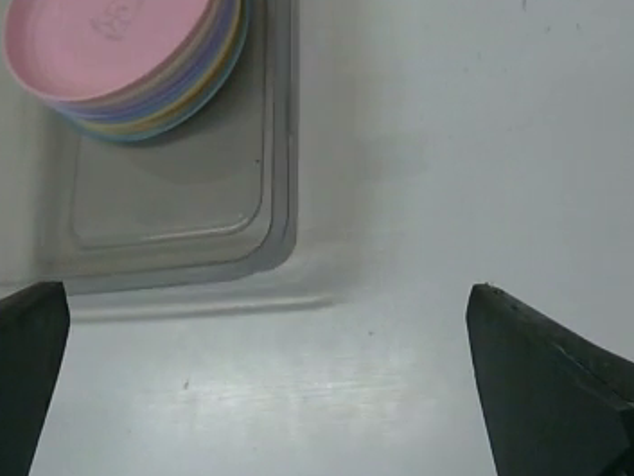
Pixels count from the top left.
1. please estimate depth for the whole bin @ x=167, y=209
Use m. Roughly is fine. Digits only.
0.58
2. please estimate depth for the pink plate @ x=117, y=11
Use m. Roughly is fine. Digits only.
0.57
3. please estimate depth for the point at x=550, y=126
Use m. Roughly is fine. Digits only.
0.49
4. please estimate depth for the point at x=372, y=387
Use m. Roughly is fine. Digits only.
0.49
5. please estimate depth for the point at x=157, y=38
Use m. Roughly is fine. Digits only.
0.54
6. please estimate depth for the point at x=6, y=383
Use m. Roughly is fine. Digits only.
0.12
